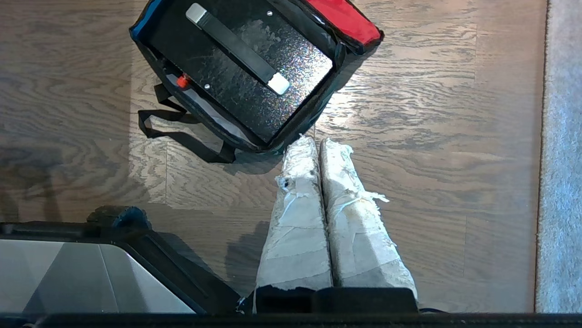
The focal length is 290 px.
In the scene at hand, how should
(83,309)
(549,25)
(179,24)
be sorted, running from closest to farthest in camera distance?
(83,309), (179,24), (549,25)

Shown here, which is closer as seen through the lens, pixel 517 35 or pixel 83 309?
pixel 83 309

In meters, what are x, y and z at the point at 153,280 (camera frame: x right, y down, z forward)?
(-0.167, 0.137, 0.351)

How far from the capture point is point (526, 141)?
0.58 metres

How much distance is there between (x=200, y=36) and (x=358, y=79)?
0.31 metres

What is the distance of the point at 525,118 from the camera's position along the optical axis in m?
0.58

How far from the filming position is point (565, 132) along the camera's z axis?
1.916 feet

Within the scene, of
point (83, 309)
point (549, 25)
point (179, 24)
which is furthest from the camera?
point (549, 25)

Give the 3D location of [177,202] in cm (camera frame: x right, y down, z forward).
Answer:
(-23.5, 7.4, 60.1)

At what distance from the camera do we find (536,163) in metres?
0.59

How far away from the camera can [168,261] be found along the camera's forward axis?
395mm

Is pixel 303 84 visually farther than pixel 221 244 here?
No

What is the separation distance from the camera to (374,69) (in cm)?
58.6

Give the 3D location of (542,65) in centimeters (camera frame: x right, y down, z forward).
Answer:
(50.5, -20.4, 57.9)

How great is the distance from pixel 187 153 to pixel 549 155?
0.74 m

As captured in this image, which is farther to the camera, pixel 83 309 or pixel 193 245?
pixel 193 245

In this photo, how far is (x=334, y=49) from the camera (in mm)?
439

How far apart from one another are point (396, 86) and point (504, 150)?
253 mm

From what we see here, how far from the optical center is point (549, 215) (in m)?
0.60

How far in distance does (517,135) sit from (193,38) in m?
0.64

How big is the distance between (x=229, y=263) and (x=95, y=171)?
33.7cm

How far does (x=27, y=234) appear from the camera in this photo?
0.36 meters

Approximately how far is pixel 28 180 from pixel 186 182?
334 millimetres
